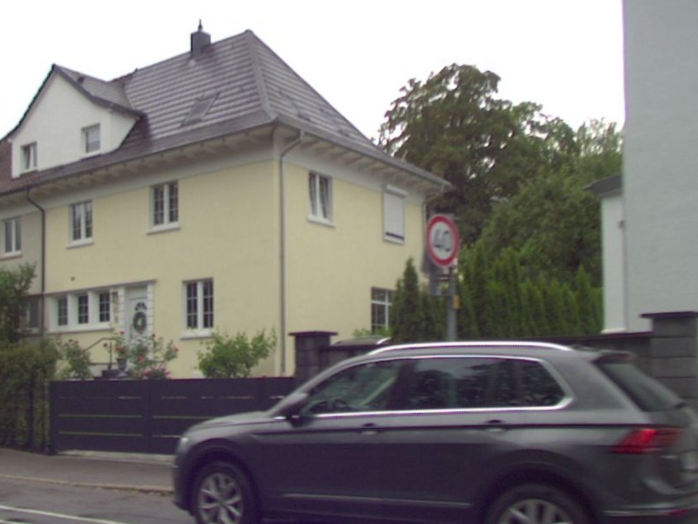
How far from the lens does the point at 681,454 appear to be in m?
5.77

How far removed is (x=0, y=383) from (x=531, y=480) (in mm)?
12032

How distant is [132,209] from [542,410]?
2068 centimetres

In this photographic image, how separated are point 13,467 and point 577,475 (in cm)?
1021

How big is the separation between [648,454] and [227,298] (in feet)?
58.7

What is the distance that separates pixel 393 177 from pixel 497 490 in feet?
69.7

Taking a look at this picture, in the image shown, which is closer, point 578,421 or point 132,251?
point 578,421

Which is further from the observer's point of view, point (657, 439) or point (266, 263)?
point (266, 263)

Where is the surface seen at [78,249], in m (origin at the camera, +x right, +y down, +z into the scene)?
(-8.39, -0.44, 26.30)

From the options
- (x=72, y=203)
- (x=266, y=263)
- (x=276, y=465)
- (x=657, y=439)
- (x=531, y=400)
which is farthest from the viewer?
(x=72, y=203)

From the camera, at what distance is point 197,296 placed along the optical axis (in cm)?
2350

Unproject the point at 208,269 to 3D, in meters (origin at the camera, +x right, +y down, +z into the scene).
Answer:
(-3.82, 0.18, 23.34)

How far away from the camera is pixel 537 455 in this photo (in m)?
5.93

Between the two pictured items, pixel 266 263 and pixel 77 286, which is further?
pixel 77 286

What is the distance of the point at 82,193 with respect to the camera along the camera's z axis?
2640cm

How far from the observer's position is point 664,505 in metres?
5.69

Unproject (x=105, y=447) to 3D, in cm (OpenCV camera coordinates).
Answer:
(-389, 286, 1339)

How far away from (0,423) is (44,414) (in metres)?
1.01

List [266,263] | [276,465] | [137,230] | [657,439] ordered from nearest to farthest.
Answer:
[657,439]
[276,465]
[266,263]
[137,230]

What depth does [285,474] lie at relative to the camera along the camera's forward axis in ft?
22.6

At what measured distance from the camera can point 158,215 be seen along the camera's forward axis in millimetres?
24857

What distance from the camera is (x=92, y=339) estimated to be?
25.5 m

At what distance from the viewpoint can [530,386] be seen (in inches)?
248
